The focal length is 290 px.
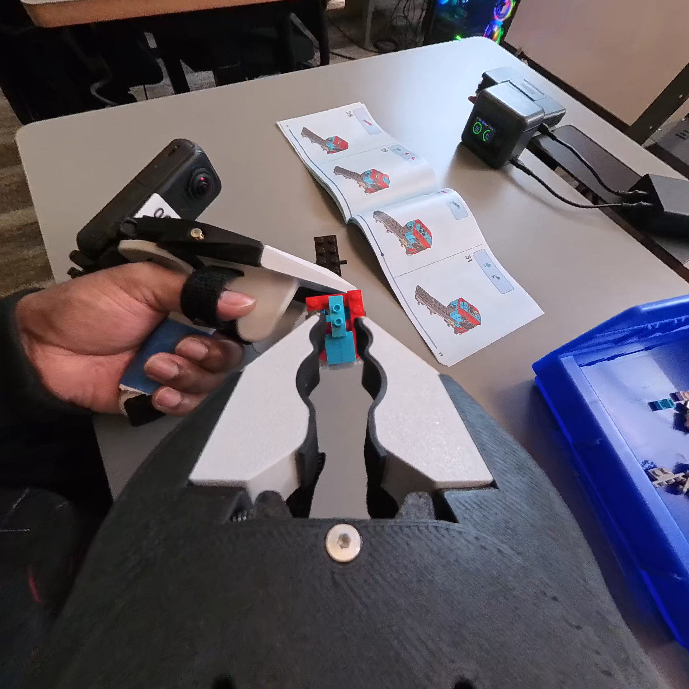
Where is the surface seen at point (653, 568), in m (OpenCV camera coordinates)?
(0.189, 0.137, 0.176)

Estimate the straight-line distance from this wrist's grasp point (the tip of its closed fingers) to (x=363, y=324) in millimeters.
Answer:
31

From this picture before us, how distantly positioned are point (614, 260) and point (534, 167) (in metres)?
0.17

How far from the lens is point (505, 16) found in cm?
173.1

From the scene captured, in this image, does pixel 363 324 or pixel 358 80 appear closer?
pixel 363 324

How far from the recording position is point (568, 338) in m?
0.28

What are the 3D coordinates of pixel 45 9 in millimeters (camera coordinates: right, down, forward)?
(-569, -637, 549)

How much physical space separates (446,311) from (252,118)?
35.9 centimetres

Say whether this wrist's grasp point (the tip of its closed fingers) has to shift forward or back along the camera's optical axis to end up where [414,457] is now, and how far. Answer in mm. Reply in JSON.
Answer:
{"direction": "back", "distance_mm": 83}

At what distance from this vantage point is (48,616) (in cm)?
18.3

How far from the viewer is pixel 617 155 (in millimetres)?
419

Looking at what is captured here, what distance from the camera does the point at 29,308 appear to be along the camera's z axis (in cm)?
15.7

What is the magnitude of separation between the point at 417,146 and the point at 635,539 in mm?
447

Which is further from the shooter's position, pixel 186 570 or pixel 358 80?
pixel 358 80

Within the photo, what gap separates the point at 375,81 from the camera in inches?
17.50

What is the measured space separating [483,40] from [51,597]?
922mm

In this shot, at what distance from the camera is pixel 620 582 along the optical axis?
202mm

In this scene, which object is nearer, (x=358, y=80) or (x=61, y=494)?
(x=61, y=494)

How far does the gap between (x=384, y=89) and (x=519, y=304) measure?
39.3cm

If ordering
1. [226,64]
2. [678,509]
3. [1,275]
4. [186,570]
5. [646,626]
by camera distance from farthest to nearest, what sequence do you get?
1. [1,275]
2. [226,64]
3. [678,509]
4. [646,626]
5. [186,570]

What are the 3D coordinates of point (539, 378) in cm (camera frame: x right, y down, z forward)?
(15.5, 2.7, 22.9)

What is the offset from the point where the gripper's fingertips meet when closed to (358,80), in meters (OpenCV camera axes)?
(0.023, -0.388, 0.289)

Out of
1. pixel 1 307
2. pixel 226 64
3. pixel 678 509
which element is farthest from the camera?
pixel 226 64

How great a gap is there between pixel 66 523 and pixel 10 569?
3.0 cm

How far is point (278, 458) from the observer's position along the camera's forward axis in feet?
0.22

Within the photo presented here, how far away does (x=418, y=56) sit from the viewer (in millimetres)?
490

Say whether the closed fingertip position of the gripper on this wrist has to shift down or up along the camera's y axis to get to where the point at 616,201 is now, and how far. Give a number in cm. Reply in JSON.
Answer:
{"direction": "up", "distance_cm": 16.9}
